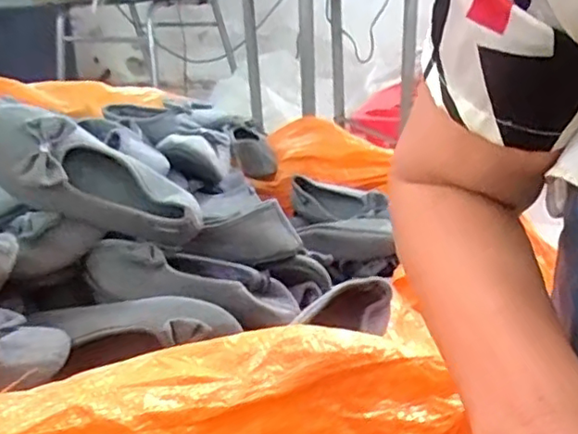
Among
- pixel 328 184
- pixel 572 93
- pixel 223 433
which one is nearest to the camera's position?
pixel 572 93

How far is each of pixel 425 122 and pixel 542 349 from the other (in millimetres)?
150

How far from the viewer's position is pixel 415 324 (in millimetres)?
694

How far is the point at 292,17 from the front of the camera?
7.993ft

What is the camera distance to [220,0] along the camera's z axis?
2.052 metres

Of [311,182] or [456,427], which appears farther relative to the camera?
[311,182]

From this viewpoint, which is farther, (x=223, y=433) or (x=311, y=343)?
(x=311, y=343)

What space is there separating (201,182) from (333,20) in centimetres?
67.1

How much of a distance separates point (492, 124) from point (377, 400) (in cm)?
20.5

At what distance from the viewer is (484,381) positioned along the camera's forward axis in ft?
0.940

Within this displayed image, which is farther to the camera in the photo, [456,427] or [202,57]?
[202,57]

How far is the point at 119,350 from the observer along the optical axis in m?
0.597

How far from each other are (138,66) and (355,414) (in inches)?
103.80

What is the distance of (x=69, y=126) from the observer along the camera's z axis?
0.626 meters

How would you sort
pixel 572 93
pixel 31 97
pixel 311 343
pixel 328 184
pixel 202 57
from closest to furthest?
pixel 572 93 < pixel 311 343 < pixel 328 184 < pixel 31 97 < pixel 202 57

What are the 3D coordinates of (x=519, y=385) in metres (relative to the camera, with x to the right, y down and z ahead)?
(0.103, 0.075, 0.277)

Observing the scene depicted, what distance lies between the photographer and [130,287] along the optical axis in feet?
2.128

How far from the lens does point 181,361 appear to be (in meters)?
0.368

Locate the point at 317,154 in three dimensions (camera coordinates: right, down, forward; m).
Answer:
(0.052, -0.116, 1.141)

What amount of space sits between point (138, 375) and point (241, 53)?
6.738 feet

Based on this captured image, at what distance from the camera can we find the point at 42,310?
63.1 cm

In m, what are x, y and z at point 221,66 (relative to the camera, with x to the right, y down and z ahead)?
(-0.298, -0.667, 2.730)

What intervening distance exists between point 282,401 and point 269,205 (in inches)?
16.31
